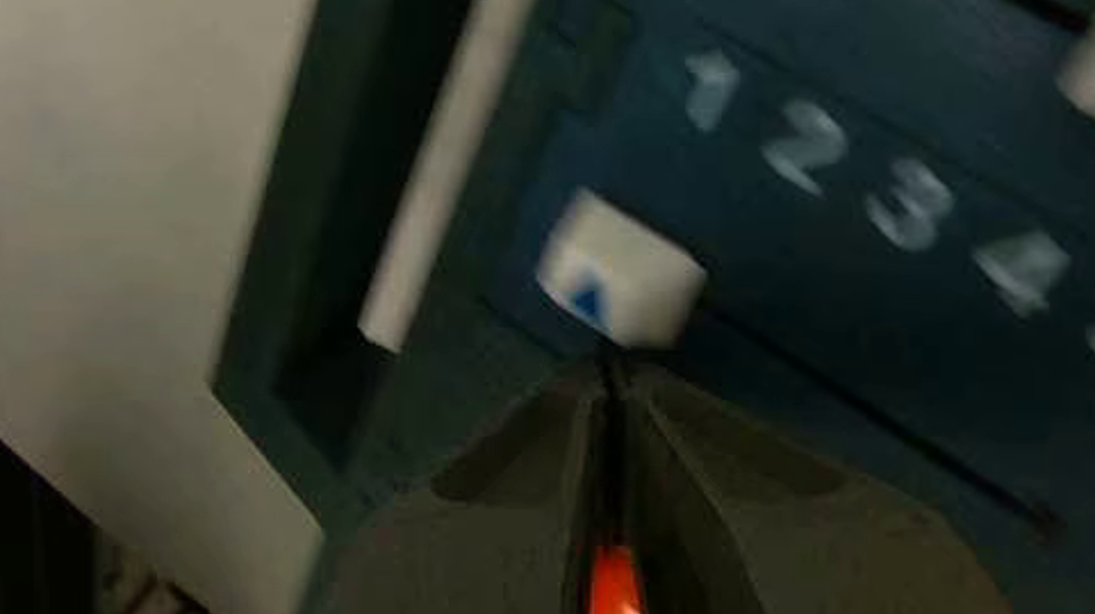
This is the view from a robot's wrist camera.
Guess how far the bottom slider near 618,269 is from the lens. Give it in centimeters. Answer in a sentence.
The bottom slider near 618,269 sits 13.3 cm from the camera.
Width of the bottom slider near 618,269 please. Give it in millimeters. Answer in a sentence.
A grasp on the bottom slider near 618,269 requires a jaw opening of about 16 mm.
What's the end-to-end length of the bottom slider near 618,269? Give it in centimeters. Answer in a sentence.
The object referred to as the bottom slider near 618,269 is roughly 2.2 cm long.
